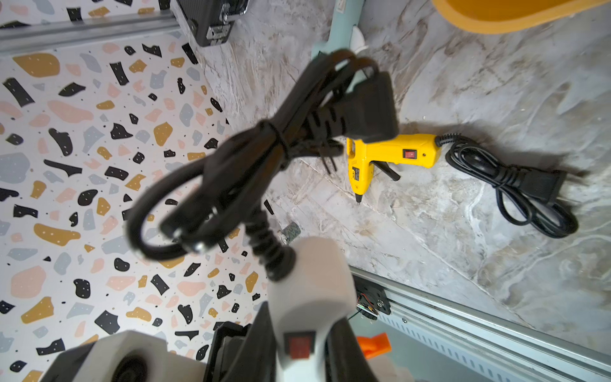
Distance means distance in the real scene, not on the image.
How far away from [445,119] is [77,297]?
2.614ft

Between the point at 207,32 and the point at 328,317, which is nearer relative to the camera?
the point at 328,317

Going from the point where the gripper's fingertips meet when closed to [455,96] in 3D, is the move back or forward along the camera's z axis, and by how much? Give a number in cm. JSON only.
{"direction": "forward", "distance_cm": 11.1}

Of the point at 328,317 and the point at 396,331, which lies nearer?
the point at 328,317

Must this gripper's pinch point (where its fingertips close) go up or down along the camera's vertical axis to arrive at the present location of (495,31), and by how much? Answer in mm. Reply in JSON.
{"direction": "up", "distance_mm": 137}

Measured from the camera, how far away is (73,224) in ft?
1.641

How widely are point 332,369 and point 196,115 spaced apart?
2.348 ft

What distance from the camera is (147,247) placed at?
7.0 centimetres

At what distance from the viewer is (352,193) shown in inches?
14.87

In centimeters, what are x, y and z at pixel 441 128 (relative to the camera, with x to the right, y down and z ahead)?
(15.0, -6.1, 22.9)

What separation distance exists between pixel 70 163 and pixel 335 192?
61.3cm

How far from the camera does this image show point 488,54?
0.177m

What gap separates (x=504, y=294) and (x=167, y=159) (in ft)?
2.447

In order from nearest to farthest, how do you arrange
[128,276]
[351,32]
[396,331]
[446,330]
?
[351,32], [446,330], [396,331], [128,276]

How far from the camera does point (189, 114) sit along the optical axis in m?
0.637

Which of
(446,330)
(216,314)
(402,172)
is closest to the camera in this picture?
(402,172)

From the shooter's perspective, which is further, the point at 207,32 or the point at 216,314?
the point at 216,314

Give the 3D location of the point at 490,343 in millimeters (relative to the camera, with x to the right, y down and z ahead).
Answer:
(277, 209, 312)

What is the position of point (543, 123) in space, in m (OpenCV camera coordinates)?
(0.196, -0.050, 0.172)

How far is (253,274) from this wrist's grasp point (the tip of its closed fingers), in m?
0.700

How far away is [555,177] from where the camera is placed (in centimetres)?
17.0

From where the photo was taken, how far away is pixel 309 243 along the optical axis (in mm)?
75

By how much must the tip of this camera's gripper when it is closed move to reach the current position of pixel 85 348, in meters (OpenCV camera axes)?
(-0.102, 0.019, 0.006)

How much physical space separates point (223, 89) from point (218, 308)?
612mm

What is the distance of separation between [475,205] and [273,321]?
26.8cm

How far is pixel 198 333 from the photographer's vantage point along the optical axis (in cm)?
64.9

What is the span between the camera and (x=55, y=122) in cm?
48.1
